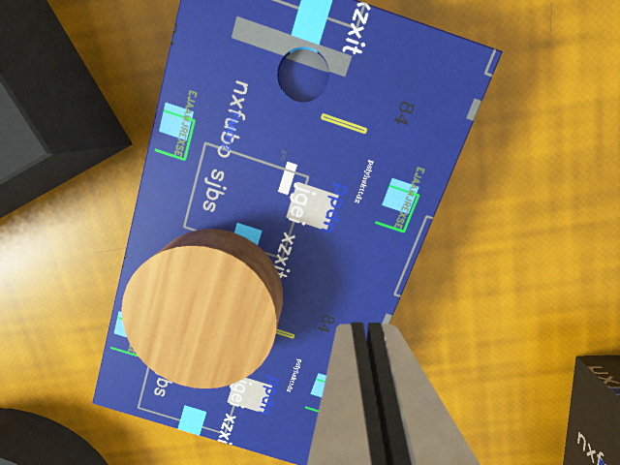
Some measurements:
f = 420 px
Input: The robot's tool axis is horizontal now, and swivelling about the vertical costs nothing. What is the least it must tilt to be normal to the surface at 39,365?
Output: 90°
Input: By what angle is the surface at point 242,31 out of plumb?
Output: 90°
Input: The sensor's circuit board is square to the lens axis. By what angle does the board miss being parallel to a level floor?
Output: 15°
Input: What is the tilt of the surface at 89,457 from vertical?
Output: 0°
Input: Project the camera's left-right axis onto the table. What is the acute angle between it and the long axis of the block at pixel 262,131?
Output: 72°
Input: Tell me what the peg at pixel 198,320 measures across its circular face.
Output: 4.4 cm
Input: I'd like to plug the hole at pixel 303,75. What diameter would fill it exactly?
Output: 1.5 cm
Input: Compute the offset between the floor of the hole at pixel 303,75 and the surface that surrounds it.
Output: 0.4 cm
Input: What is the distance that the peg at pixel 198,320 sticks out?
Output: 1.9 cm
